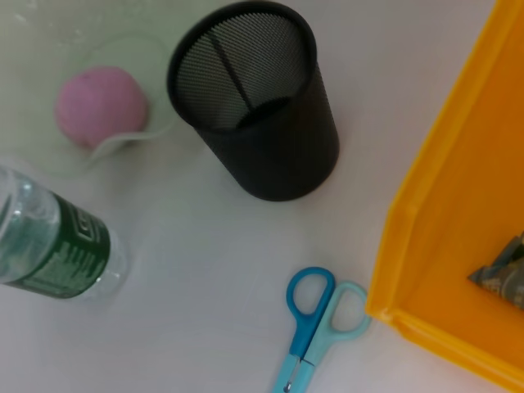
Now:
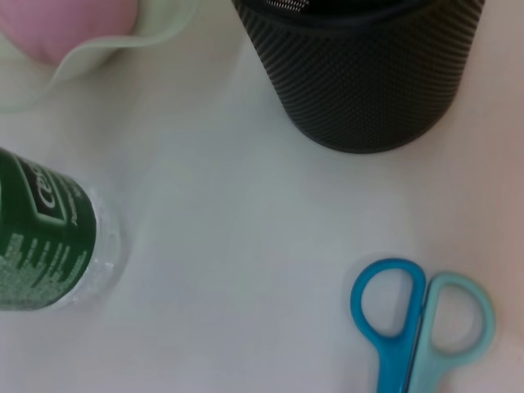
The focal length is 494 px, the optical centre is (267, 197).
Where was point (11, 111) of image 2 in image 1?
[60, 179]
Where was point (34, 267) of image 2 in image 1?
[73, 264]
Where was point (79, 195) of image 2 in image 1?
[101, 226]
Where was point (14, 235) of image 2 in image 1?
[64, 242]
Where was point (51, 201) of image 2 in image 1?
[86, 227]
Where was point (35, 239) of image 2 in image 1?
[75, 247]
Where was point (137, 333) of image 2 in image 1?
[133, 320]
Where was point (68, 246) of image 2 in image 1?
[93, 254]
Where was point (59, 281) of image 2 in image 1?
[87, 276]
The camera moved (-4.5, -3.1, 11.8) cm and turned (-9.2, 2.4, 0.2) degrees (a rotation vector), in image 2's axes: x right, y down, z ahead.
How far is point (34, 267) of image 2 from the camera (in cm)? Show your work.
Same point in image 1: (73, 264)
Lens distortion: small
Without the rotation = (73, 264) rotated by (9.2, -2.4, -0.2) degrees = (51, 185)
Shift in y = 185 - 267 = -82 px
Pixels from centre = 185 - 197 = -12 px
Depth = (focal length * move down - pixels from centre * move ahead) / shift = (494 * (-3.1) - (-12) * 11.8) / (-82) = (-1531.4 - (-141.6)) / (-82) = -1389.8 / (-82) = 16.9 cm
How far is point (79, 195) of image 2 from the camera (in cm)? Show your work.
Same point in image 1: (101, 226)
Lens distortion: small
Without the rotation = (101, 226) rotated by (9.2, -2.4, -0.2) degrees = (77, 147)
Shift in y = 147 - 195 = -48 px
Pixels from centre = 147 - 197 = -50 px
Depth = (focal length * move down - pixels from centre * move ahead) / shift = (494 * (-3.1) - (-50) * 11.8) / (-48) = (-1531.4 - (-590)) / (-48) = -941.4 / (-48) = 19.6 cm
